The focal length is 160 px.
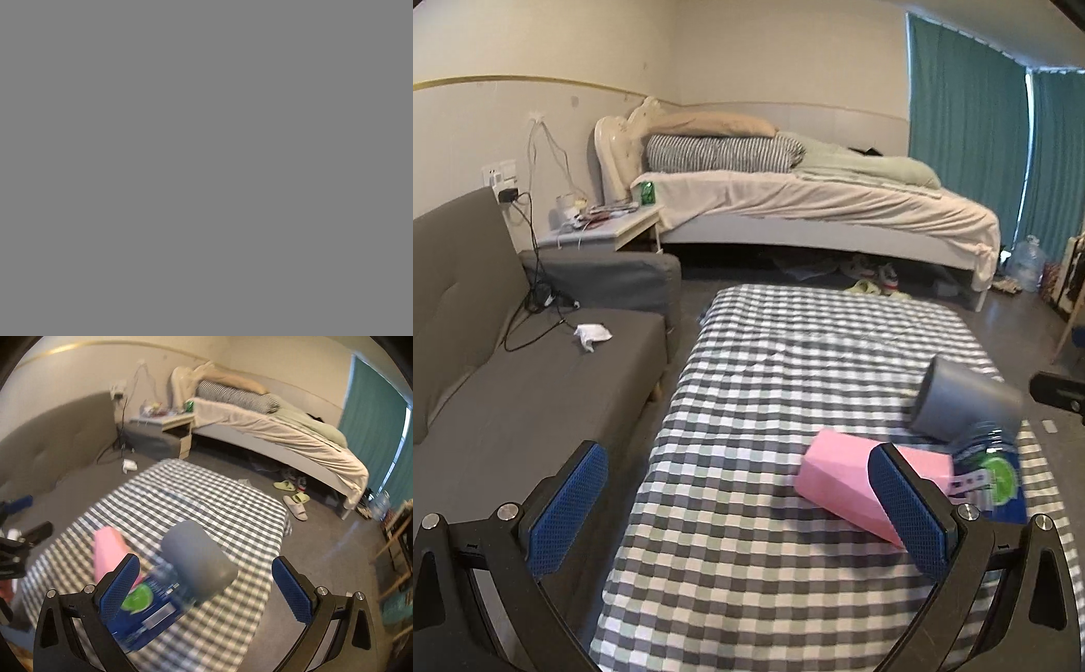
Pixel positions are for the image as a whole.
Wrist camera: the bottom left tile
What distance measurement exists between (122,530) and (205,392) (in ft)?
5.506

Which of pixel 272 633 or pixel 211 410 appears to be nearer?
pixel 272 633

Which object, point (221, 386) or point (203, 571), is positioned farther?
point (221, 386)

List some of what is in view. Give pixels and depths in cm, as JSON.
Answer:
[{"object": "checkered tablecloth", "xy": [206, 501], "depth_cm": 35.3}, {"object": "pink block", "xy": [109, 550], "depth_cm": 17.8}, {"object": "blue plastic packet", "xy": [147, 610], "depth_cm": 12.9}, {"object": "grey cup", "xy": [197, 563], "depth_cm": 17.7}]

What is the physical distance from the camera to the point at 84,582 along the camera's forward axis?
17.9cm

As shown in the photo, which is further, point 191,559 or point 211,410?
point 211,410

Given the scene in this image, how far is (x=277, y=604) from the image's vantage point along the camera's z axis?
63.7 cm

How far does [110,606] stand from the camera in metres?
0.063

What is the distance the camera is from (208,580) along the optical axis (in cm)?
16.6

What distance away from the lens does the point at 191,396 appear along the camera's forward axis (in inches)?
55.48

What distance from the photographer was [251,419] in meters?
1.196

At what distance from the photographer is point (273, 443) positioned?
47.53 inches

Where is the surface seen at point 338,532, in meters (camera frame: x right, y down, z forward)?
(1.181, 0.203, 1.058)

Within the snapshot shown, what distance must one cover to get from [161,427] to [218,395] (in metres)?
0.784

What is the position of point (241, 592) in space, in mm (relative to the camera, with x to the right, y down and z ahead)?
(53, 126, 216)

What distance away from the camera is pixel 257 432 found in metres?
1.233

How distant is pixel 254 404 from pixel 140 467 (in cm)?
120.2

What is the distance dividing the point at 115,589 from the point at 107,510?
0.277 m
